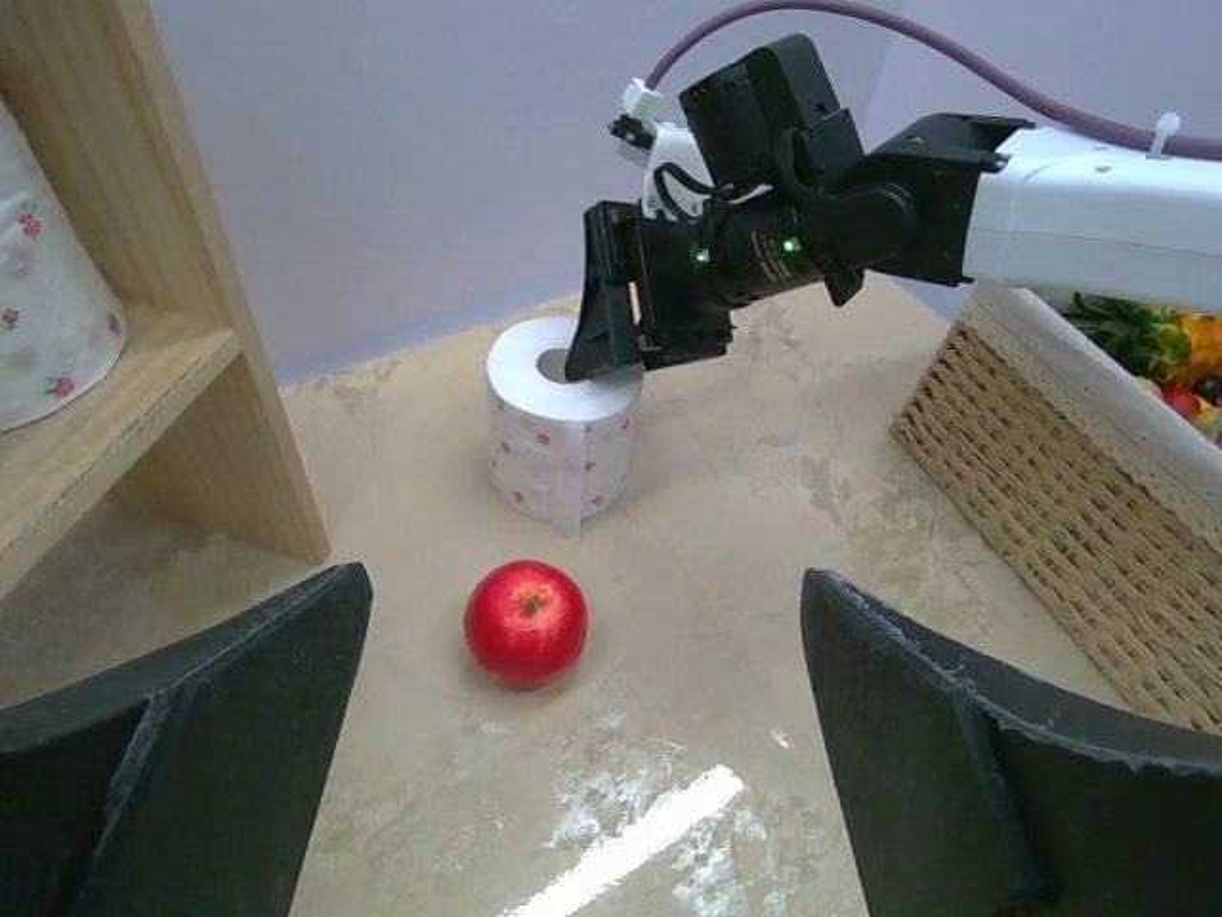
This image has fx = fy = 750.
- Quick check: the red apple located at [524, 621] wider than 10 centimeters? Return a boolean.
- False
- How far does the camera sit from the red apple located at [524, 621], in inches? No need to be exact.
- 17 inches.
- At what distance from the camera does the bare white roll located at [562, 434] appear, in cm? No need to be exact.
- 50 centimeters.
